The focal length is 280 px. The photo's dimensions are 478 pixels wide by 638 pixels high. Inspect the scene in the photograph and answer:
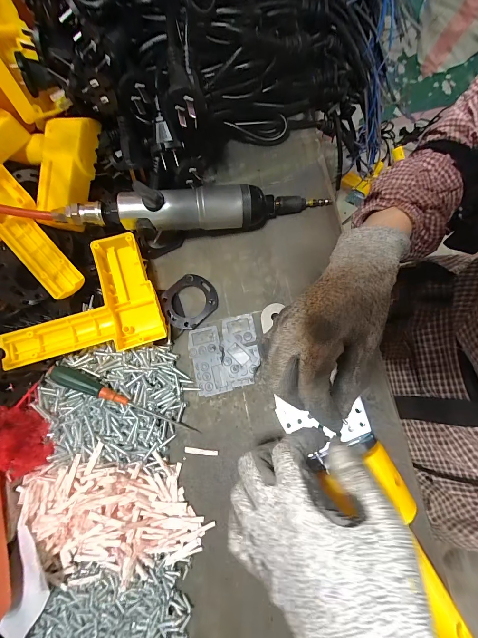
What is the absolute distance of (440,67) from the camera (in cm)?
110.8

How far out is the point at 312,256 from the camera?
0.302 meters

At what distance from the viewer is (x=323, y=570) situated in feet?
0.470

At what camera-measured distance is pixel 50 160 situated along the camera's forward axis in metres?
0.292

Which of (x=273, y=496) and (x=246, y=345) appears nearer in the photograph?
(x=273, y=496)

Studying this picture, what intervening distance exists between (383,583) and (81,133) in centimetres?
41.5

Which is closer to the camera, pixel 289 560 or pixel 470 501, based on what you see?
pixel 289 560

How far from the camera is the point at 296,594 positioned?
15.1 centimetres

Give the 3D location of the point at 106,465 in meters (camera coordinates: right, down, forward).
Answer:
(-0.122, 0.135, 0.263)

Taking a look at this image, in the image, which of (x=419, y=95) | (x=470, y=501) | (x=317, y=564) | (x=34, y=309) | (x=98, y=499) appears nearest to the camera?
(x=317, y=564)

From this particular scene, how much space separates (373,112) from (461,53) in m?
1.245

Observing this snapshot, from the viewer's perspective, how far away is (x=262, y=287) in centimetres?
30.0

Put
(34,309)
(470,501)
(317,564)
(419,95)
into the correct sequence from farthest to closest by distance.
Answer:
(419,95) > (470,501) > (34,309) > (317,564)

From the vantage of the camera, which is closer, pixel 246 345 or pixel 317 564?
pixel 317 564

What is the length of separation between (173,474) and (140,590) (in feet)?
0.303

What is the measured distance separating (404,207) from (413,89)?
4.232 ft

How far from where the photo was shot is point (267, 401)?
27.3 centimetres

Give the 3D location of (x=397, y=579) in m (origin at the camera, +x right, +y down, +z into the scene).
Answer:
(0.077, 0.126, 0.138)

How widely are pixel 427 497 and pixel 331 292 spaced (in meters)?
0.345

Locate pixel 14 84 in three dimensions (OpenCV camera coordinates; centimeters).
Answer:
(-21.0, -21.9, 26.6)

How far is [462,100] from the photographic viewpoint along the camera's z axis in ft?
0.915

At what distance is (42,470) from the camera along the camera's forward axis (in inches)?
10.57

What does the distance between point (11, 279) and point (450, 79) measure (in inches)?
62.90
